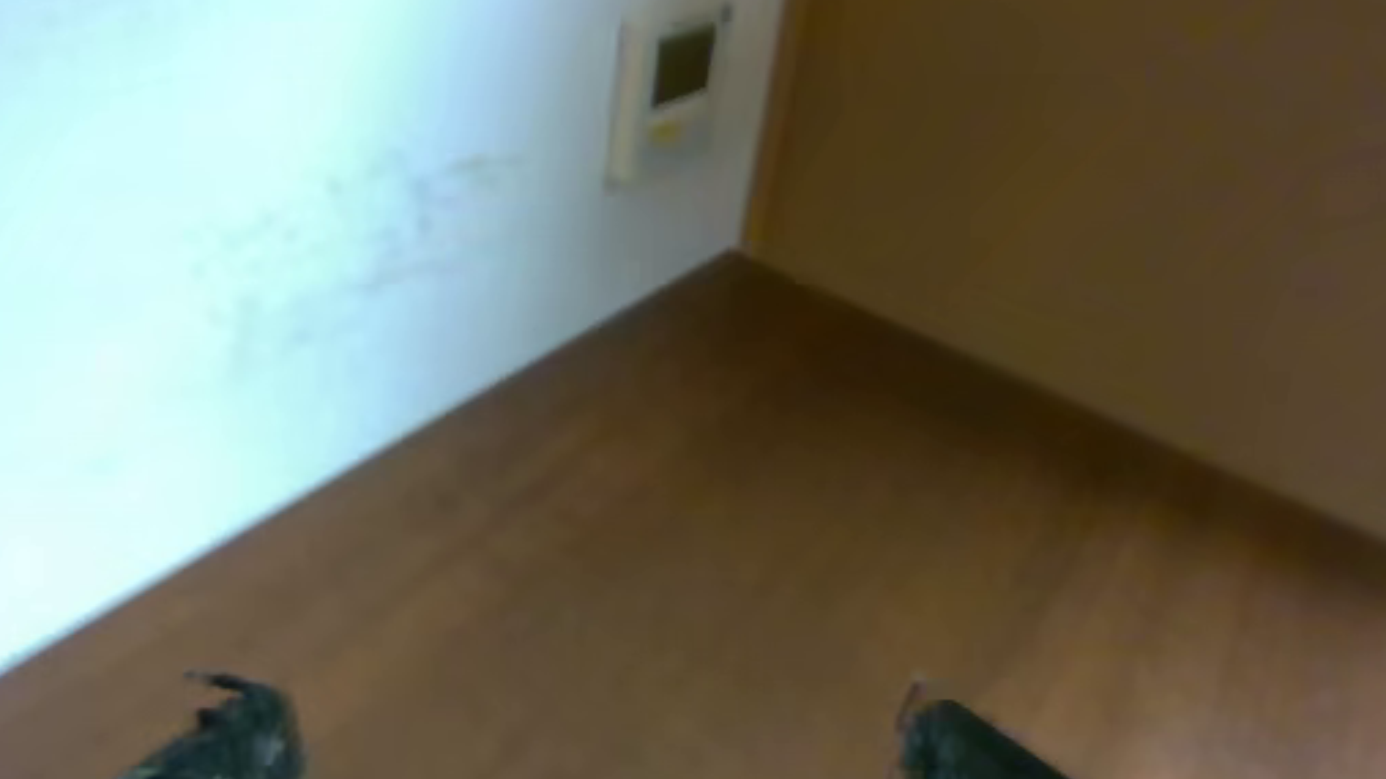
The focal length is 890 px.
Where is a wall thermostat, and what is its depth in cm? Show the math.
Location: (671, 47)
Edge pixels: (660, 172), (677, 15)
Size in the image = sqrt((677 - 660)^2 + (172 - 15)^2) = 158 px
Actual size: about 12.3 cm
Depth = focal length * actual size / size in the image = 890 * 12.3 / 158 = 69.3 cm
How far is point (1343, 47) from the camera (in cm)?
54.9
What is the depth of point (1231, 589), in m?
0.612
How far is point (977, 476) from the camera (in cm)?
67.9
